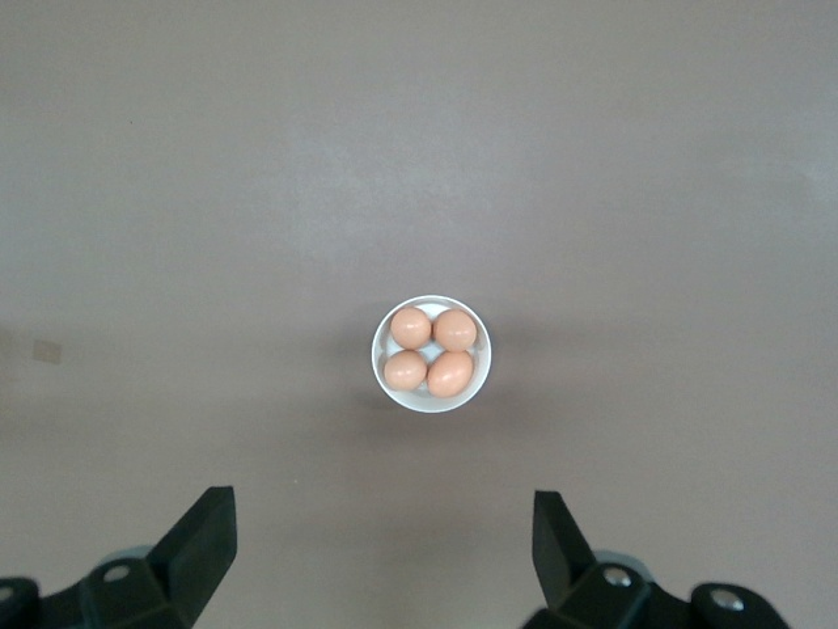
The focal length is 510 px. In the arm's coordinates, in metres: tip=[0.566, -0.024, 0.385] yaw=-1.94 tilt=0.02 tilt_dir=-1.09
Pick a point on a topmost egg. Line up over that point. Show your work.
Topmost egg: pixel (411, 324)
Where the gripper would land: (403, 341)
Error right in the picture ≈ 0.008 m
Error up in the picture ≈ 0.018 m
Picture right, in the arm's axes = (cos(yaw), sin(yaw)) = (cos(-1.94), sin(-1.94)) = (-0.361, -0.933)
Picture up, in the arm's axes = (-sin(yaw), cos(yaw)) = (0.933, -0.361)
Move = error right × picture right + error up × picture up = 0.008 × (-0.361, -0.933) + 0.018 × (0.933, -0.361) = (0.014, -0.014) m
New position = tip + move = (0.566, -0.024) + (0.014, -0.014) = (0.580, -0.038) m
Length of the move = √(0.014² + (-0.014)²) = 0.01980 m
Lined up before moving (within 0.02 m)? 0.01980 < 0.02, so yes
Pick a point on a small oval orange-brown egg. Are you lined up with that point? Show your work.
Small oval orange-brown egg: pixel (449, 374)
Where the gripper would land: (403, 341)
Error right in the picture ≈ 0.045 m
Error up in the picture ≈ -0.034 m
Picture right, in the arm's axes = (cos(yaw), sin(yaw)) = (cos(-1.94), sin(-1.94)) = (-0.361, -0.933)
Picture up, in the arm's axes = (-sin(yaw), cos(yaw)) = (0.933, -0.361)
Move = error right × picture right + error up × picture up = 0.045 × (-0.361, -0.933) + (-0.034) × (0.933, -0.361) = (-0.048, -0.030) m
New position = tip + move = (0.566, -0.024) + (-0.048, -0.030) = (0.518, -0.054) m
Length of the move = √((-0.048)² + (-0.030)²) = 0.057 m
Lined up (within 0.02 m)? 0.057 ≥ 0.02, so no
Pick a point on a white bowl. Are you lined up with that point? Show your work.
White bowl: pixel (420, 400)
Where the gripper would land: (403, 341)
Error right in the picture ≈ 0.016 m
Error up in the picture ≈ -0.063 m
Picture right, in the arm's axes = (cos(yaw), sin(yaw)) = (cos(-1.94), sin(-1.94)) = (-0.361, -0.933)
Picture up, in the arm's axes = (-sin(yaw), cos(yaw)) = (0.933, -0.361)
Move = error right × picture right + error up × picture up = 0.016 × (-0.361, -0.933) + (-0.063) × (0.933, -0.361) = (-0.065, 0.008) m
New position = tip + move = (0.566, -0.024) + (-0.065, 0.008) = (0.501, -0.016) m
Length of the move = √((-0.065)² + 0.008²) = 0.065 m
Lined up (within 0.02 m)? 0.065 ≥ 0.02, so no
